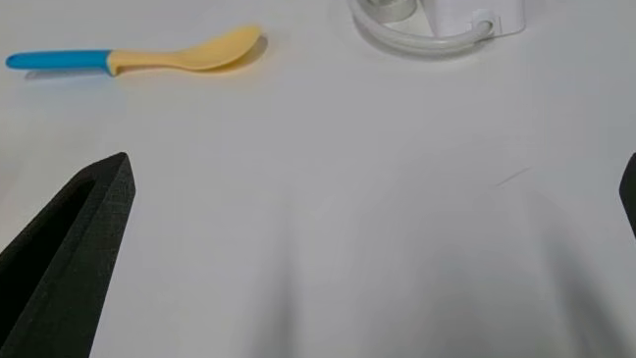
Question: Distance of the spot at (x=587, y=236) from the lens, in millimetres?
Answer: 249 millimetres.

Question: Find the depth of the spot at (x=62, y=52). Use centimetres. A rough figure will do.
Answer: 42 centimetres.

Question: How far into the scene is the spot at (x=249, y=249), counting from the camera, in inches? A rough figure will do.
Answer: 11 inches.

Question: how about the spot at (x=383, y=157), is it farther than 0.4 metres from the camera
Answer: No.

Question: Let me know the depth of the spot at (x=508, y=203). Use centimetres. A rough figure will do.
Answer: 27 centimetres.

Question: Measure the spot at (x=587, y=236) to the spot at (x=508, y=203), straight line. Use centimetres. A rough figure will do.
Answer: 3 centimetres.

